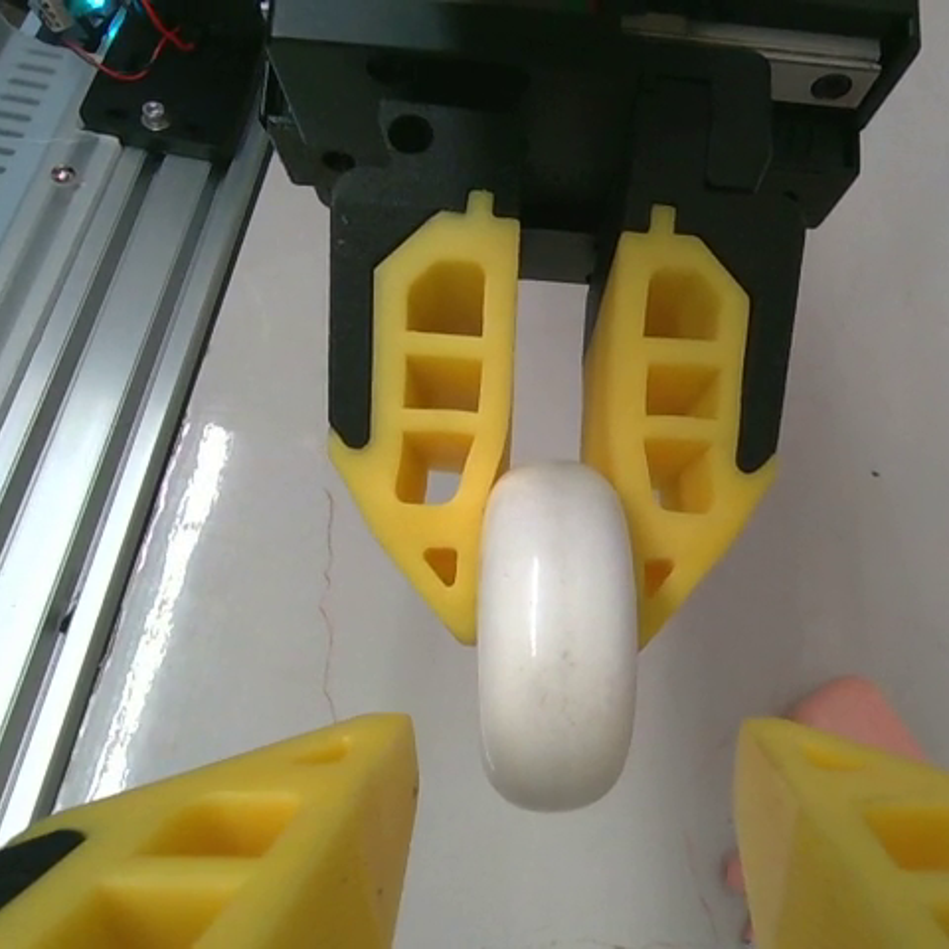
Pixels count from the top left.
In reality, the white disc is 1.9 centimetres wide.
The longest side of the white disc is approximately 4.4 centimetres.
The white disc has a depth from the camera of 9.3 centimetres.
